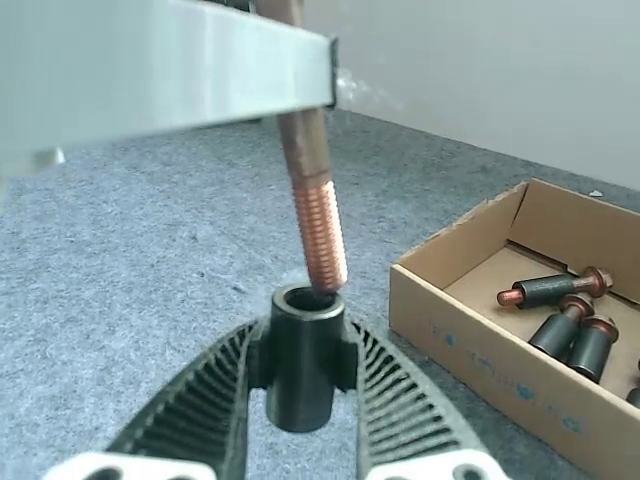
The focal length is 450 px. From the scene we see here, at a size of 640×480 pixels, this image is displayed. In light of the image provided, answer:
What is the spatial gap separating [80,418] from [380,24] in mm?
500

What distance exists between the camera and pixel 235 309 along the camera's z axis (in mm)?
312

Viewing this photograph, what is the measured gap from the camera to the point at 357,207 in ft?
1.38

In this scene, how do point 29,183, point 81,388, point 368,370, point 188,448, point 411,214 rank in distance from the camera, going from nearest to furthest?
point 188,448 < point 368,370 < point 81,388 < point 411,214 < point 29,183

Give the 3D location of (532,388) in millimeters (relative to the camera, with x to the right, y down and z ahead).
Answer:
(94, 69, 211)

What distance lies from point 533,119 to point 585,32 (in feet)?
0.29

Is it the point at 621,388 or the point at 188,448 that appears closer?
the point at 188,448

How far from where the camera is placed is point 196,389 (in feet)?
0.30

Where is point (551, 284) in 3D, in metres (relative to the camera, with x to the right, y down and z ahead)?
(0.140, 0.028, 0.288)

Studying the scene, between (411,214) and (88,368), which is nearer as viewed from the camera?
(88,368)

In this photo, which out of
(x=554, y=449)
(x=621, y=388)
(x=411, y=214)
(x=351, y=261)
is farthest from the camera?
(x=411, y=214)

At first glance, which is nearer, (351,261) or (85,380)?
(85,380)

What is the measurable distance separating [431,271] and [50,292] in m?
0.28

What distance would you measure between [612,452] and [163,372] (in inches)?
9.19

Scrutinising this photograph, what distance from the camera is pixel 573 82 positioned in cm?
41.9

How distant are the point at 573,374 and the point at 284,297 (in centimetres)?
14.6

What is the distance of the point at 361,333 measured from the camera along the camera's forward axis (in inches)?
4.51

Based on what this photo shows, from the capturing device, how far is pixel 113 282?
1.131ft

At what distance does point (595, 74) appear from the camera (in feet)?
1.32

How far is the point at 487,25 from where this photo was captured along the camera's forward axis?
1.483 ft

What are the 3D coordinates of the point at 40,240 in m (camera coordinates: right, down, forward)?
(-0.257, 0.000, 0.399)

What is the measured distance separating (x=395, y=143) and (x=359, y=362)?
461 mm

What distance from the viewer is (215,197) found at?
450 millimetres
